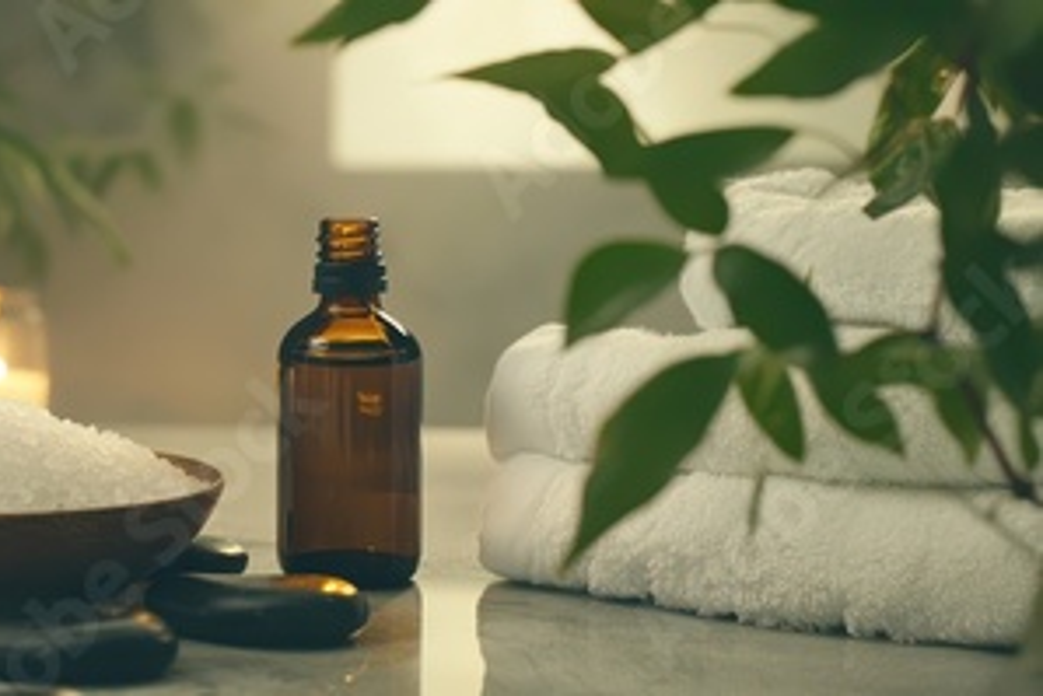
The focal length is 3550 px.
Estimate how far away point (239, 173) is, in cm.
198.0
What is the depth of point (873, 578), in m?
1.082
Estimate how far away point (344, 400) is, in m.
1.143
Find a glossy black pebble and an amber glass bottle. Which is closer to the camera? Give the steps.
Glossy black pebble: at (50, 645), depth ≈ 102.2 cm
Amber glass bottle: at (348, 424), depth ≈ 114.4 cm
Compare the depths: 102.2 < 114.4
Closer: glossy black pebble
